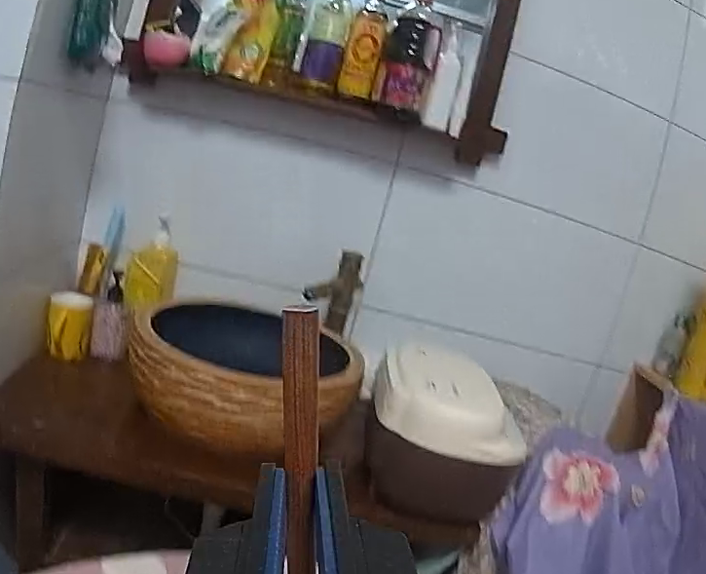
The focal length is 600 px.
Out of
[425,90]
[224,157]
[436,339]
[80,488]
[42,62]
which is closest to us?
[42,62]

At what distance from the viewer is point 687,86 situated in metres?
1.185

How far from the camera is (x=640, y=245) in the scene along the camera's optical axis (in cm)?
125.9

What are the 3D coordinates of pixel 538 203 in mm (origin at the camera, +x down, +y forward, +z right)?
(-179, 1216, 394)

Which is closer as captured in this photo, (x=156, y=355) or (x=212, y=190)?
(x=156, y=355)

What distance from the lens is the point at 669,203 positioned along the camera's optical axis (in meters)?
1.244

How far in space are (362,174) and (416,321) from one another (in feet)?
1.055

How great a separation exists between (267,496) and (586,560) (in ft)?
2.902

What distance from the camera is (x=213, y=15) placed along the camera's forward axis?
1035mm

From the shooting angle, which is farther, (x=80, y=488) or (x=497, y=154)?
(x=497, y=154)

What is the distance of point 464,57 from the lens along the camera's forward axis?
111.3 cm

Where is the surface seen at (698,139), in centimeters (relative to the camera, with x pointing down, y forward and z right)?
(-35.6, 121.6, 82.1)

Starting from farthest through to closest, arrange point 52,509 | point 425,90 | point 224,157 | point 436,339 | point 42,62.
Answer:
point 436,339
point 224,157
point 425,90
point 52,509
point 42,62

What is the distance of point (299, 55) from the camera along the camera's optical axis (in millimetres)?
1032

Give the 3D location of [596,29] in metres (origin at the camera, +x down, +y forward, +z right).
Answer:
(-0.561, 1.141, 0.536)

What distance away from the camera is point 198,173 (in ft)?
3.718

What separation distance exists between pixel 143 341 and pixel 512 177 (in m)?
0.796

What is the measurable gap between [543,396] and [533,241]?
36.0 cm

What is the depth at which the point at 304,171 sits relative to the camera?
1.155 meters

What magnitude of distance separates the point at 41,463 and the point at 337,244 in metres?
0.692

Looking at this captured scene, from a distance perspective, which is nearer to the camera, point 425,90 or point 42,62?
point 42,62

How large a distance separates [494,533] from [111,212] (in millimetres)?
923

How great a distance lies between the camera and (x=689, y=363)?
113.0 cm
